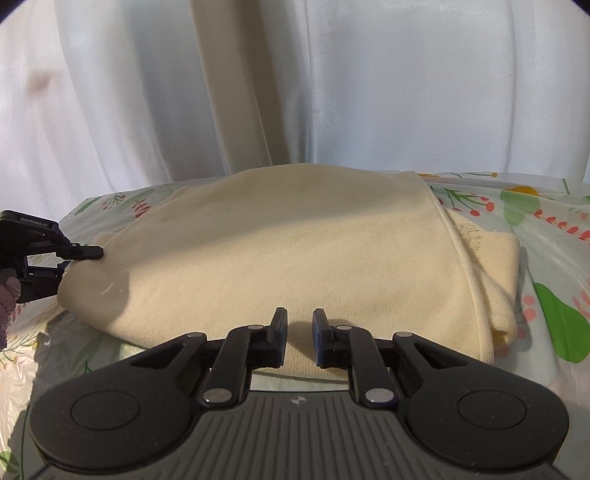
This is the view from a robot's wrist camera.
nearest to cam (the spot at pixel (x=173, y=243)|the spot at pixel (x=464, y=299)): spot at pixel (x=464, y=299)
farther object (the spot at pixel (x=287, y=254) | the spot at pixel (x=278, y=297)): spot at pixel (x=287, y=254)
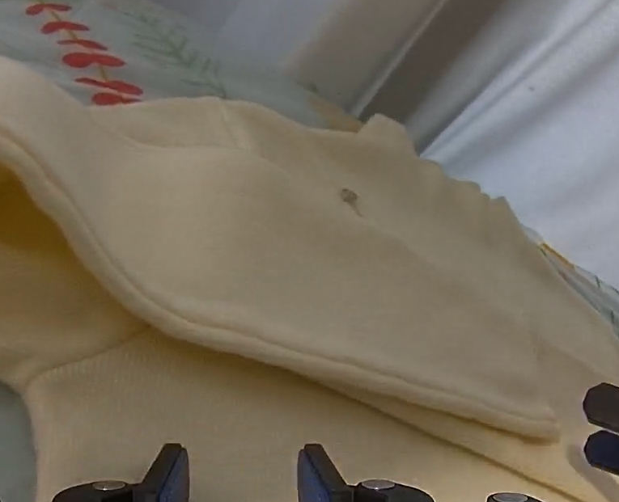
nearest to cam (the spot at pixel (x=315, y=132)|the spot at pixel (x=519, y=111)): spot at pixel (x=315, y=132)
farther object (the spot at pixel (x=499, y=263) | the spot at pixel (x=138, y=165)): spot at pixel (x=499, y=263)
